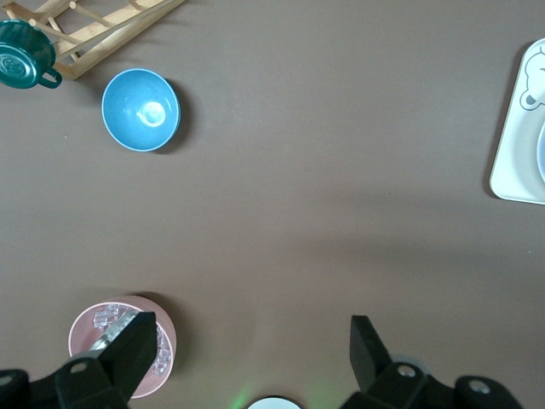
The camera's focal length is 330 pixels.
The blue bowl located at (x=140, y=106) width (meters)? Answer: about 0.133 m
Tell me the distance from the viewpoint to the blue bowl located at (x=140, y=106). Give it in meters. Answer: about 0.586 m
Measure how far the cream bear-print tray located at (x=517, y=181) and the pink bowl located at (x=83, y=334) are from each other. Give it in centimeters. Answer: about 85.2 cm
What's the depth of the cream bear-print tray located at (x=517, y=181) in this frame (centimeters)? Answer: about 58.0 cm
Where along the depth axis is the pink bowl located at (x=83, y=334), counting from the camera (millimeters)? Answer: about 631 mm
